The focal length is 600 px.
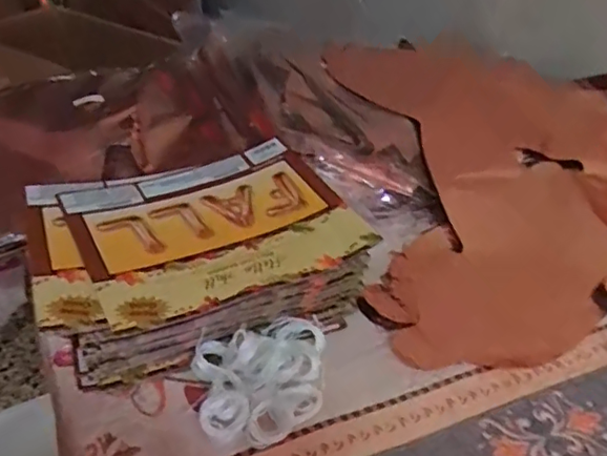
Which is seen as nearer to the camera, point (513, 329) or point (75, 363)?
point (75, 363)

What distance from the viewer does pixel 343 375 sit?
425 millimetres

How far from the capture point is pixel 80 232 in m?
0.45

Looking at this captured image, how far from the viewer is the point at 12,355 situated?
123.2 cm

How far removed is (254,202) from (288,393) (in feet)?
0.50

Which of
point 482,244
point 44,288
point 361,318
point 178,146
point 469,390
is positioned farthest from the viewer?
point 178,146

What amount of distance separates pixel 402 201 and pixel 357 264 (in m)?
0.15

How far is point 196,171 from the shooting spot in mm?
505

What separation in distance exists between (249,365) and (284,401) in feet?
0.11

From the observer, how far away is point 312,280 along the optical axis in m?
0.42

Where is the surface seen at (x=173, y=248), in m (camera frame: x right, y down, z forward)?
(-0.091, 0.014, 0.423)

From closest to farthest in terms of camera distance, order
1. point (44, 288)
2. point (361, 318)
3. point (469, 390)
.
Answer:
point (44, 288) → point (469, 390) → point (361, 318)

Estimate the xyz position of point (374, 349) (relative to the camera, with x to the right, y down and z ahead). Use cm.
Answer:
(5.3, 9.1, 45.0)

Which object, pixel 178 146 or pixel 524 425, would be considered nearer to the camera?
pixel 524 425

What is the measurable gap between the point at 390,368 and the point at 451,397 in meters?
0.05

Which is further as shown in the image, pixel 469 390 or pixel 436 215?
pixel 436 215

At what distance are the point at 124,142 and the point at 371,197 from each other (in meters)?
0.24

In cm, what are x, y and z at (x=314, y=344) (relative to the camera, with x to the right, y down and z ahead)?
(0.8, 8.1, 42.2)

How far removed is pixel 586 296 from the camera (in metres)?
0.51

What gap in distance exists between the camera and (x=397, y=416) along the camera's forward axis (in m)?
0.41

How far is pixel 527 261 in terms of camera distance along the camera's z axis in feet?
1.75

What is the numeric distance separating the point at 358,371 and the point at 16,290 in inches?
19.56

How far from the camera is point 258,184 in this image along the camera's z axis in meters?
0.49
